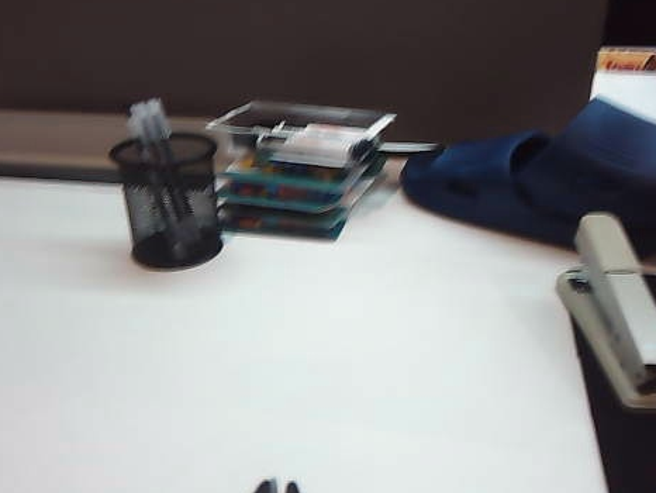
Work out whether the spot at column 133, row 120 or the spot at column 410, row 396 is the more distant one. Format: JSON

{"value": "spot at column 133, row 120"}

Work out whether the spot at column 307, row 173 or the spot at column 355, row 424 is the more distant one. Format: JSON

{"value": "spot at column 307, row 173"}

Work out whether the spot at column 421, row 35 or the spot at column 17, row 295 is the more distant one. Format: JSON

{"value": "spot at column 421, row 35"}

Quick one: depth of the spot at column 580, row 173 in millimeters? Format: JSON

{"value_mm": 547}

